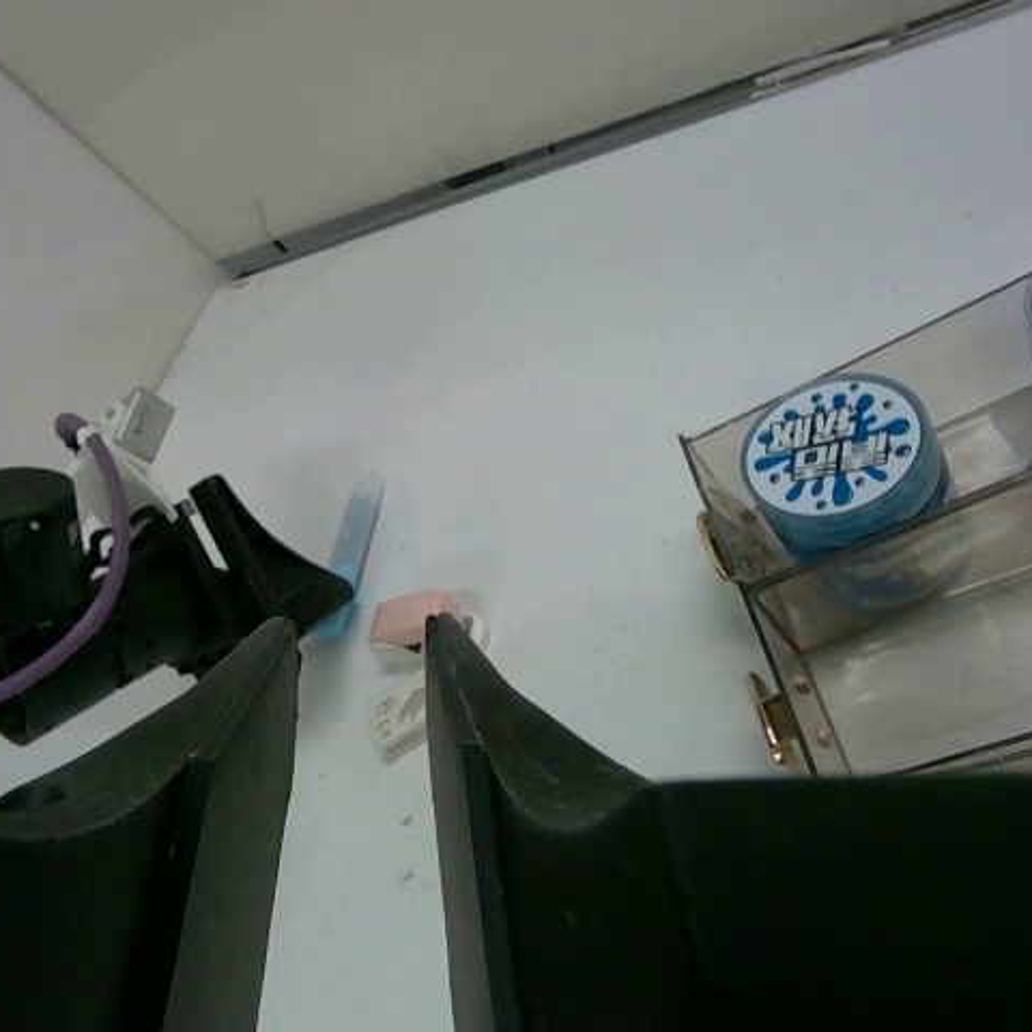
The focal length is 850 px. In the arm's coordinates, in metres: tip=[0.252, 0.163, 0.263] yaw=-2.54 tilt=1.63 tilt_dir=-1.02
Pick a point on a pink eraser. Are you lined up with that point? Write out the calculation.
Pink eraser: at (398, 622)
Going straight down, the gripper lands at: (809, 969)
Offset right in the picture ≈ -0.137 m
Offset up in the picture ≈ 0.186 m
Picture right, in the arm's axes = (cos(yaw), sin(yaw)) = (cos(-2.54), sin(-2.54)) = (-0.824, -0.566)
Picture up, in the arm's axes = (-sin(yaw), cos(yaw)) = (0.566, -0.824)
Move = offset right × picture right + offset up × picture up = -0.137 × (-0.824, -0.566) + 0.186 × (0.566, -0.824) = (0.218, -0.076) m
Target = tip + move = (0.252, 0.163) + (0.218, -0.076) = (0.470, 0.087) m
Distance to move = √(0.218² + (-0.076)²) = 0.231 m
Lined up (within 0.02 m)? 0.231 ≥ 0.02, so no
